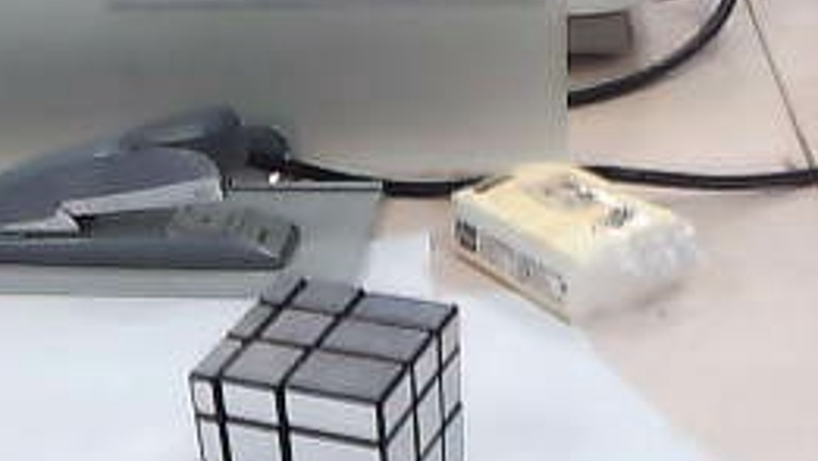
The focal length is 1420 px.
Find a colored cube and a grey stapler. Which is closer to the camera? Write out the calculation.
Colored cube: at (330, 437), depth ~ 37.6 cm
Grey stapler: at (120, 202), depth ~ 55.8 cm
Comparison: 37.6 < 55.8
Answer: colored cube
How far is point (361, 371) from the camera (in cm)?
38.0
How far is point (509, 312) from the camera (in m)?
0.52
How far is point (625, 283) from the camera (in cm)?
50.4
